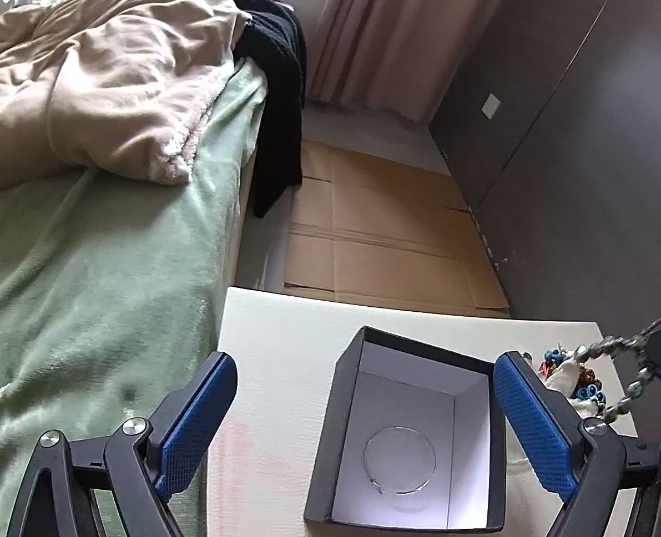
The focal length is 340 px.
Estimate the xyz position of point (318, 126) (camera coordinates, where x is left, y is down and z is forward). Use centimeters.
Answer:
(6.0, -59.5, 135.2)

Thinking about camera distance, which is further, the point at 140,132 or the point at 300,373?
the point at 140,132

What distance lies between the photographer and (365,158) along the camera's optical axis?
1.289 meters

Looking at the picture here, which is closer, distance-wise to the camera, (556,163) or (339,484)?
(339,484)

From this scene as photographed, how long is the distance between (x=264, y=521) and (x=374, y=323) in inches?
6.87

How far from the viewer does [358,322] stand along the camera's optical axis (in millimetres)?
271

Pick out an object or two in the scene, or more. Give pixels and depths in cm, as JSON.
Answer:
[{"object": "box", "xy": [408, 434], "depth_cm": 21.8}]

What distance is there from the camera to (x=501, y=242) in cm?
104.0

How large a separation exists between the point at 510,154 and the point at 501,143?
7.9 centimetres

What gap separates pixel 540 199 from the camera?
87.4 centimetres

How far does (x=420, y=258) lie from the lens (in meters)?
1.006

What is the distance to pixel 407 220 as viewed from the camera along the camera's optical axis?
1.104m

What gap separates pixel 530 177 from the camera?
3.009ft

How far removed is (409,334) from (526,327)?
147 millimetres

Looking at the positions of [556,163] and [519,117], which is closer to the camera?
[556,163]

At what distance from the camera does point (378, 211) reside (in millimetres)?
1099

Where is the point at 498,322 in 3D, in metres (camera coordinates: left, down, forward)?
(-0.166, 0.055, 0.310)

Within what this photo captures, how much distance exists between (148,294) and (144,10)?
1.627ft
